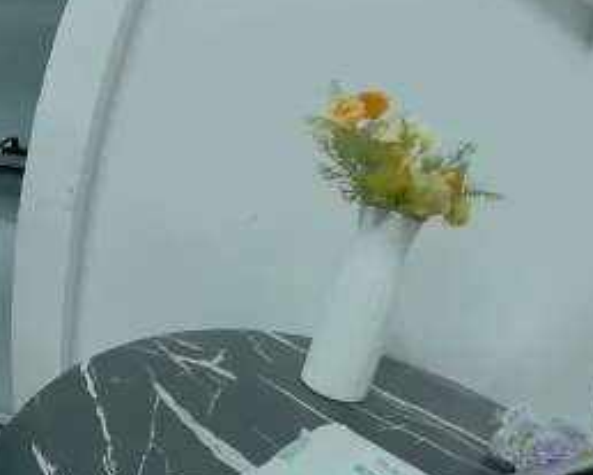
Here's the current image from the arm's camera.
Between the surface at [532, 379] and the surface at [12, 409], the one that comes first in depth is the surface at [532, 379].
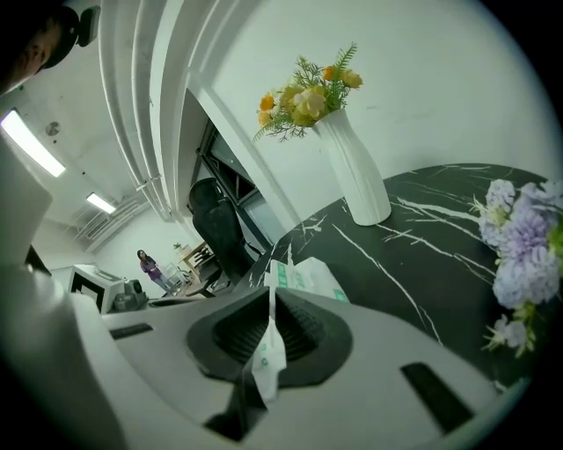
Between the surface at [171, 236] and the surface at [248, 272], the one that comes first in depth is the surface at [248, 272].
